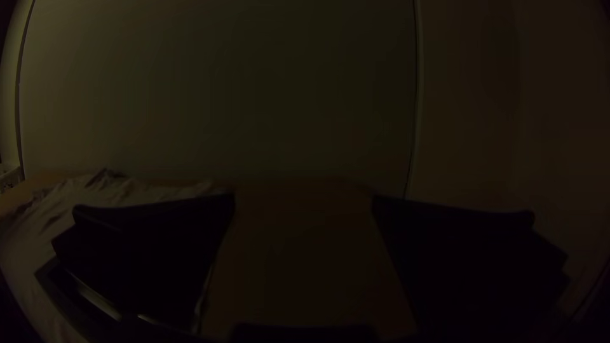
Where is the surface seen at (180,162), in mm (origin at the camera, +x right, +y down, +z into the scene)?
(-340, 48, 531)

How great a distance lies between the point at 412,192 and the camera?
0.702 m

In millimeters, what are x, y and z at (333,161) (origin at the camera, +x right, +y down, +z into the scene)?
(87, 47, 628)

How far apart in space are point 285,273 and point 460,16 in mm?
981

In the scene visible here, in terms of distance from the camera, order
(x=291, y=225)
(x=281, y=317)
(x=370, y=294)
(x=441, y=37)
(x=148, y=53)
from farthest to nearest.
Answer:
1. (x=441, y=37)
2. (x=148, y=53)
3. (x=291, y=225)
4. (x=370, y=294)
5. (x=281, y=317)

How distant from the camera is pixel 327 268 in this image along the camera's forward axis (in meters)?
0.250

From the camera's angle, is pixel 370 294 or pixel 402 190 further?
pixel 402 190

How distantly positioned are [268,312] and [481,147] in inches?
36.88

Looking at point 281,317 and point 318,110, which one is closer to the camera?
point 281,317

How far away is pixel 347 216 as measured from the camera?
0.384m

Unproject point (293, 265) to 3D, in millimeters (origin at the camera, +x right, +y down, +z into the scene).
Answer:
(-14, 157, 255)

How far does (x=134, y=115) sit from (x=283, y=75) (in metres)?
0.443

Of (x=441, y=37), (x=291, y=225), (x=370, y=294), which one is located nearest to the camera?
(x=370, y=294)

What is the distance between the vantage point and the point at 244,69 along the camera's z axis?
526 millimetres

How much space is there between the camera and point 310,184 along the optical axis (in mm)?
543

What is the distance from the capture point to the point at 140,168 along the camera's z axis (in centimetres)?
50.8

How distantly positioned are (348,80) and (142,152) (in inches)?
24.85

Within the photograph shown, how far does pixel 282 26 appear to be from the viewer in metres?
0.524

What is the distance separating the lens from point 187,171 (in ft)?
1.768

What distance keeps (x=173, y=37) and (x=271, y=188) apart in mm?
480

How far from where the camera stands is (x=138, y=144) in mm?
496

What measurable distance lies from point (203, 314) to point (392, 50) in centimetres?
75.9

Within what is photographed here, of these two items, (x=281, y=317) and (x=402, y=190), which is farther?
(x=402, y=190)
